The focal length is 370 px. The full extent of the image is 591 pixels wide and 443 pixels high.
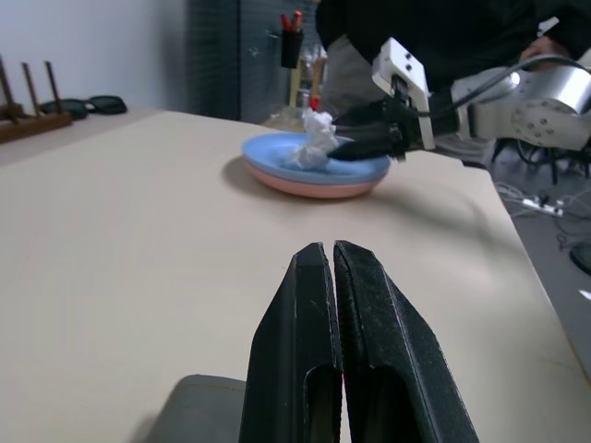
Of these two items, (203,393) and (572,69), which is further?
(572,69)

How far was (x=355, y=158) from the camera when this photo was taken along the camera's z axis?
1.396 feet

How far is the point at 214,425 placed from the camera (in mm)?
155

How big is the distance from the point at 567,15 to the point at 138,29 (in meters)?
0.968

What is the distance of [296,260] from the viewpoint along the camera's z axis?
0.084 m

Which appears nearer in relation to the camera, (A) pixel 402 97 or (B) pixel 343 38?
(A) pixel 402 97

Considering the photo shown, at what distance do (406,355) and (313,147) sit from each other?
390mm

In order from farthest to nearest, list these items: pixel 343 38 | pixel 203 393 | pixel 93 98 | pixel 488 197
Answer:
pixel 343 38
pixel 93 98
pixel 488 197
pixel 203 393

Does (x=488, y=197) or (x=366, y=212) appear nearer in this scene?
(x=366, y=212)

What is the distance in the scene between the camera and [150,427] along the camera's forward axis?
0.586 ft

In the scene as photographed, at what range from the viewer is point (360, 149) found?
41.6 centimetres

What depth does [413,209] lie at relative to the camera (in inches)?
16.43

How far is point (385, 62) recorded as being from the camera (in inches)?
13.83

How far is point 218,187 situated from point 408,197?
228 millimetres

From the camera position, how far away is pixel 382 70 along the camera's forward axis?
35.5 centimetres

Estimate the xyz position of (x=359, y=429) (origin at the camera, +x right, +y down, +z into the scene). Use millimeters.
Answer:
(11, 37, 64)

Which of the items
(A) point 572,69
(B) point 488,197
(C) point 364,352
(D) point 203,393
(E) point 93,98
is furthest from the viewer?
(E) point 93,98

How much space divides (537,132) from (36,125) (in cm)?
67.6

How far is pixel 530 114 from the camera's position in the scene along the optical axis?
0.342m

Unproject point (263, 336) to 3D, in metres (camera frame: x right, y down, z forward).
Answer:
(-0.006, 0.021, 0.067)

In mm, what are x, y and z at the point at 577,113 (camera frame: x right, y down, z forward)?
(251, -97, 323)

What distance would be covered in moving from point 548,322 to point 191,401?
0.269 meters

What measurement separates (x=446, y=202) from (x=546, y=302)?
17.1cm
